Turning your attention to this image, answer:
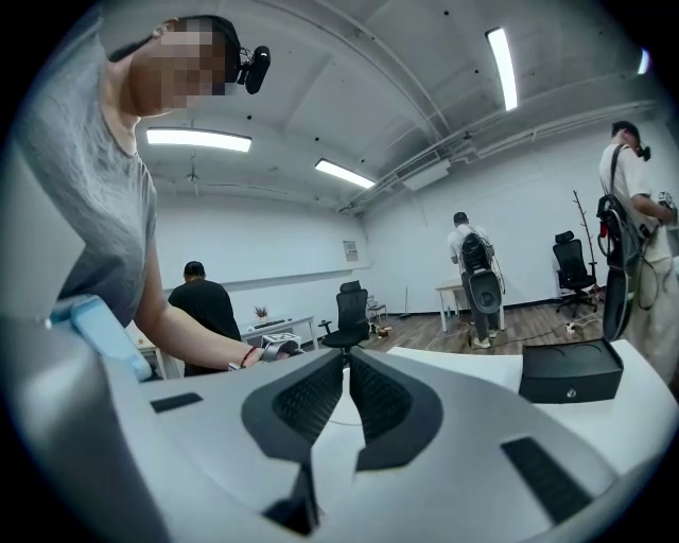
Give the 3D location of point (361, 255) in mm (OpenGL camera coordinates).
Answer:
(467, 410, -4434)

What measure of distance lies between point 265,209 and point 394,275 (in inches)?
132.50

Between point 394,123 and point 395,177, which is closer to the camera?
point 394,123

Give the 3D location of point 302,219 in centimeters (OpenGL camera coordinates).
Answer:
(-94.0, 114.5, -344.8)

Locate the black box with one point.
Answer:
(571, 371)

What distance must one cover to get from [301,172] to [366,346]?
3.370m

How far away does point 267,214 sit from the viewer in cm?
293.9

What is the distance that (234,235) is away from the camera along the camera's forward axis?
8.142ft

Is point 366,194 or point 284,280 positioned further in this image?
point 366,194

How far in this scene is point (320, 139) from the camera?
2.135m

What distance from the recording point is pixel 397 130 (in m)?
2.170

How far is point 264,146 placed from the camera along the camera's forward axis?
194.7 centimetres

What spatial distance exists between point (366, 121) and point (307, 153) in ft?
3.605

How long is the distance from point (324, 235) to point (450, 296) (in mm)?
3143

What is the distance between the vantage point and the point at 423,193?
326.1 cm

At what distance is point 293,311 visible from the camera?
3.003 meters

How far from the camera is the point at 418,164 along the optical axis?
2480mm
